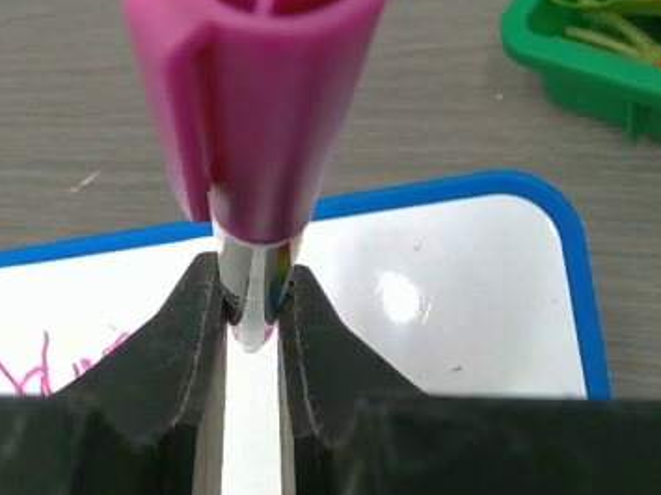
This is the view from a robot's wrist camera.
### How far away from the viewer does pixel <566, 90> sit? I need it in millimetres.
341 millimetres.

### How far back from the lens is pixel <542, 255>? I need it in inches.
8.0 inches.

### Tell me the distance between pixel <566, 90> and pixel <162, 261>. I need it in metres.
0.211 metres.

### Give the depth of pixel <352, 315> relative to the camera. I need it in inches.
8.6 inches.

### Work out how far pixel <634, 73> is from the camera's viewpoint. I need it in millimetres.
290 millimetres.

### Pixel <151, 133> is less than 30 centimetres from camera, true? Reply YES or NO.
NO.

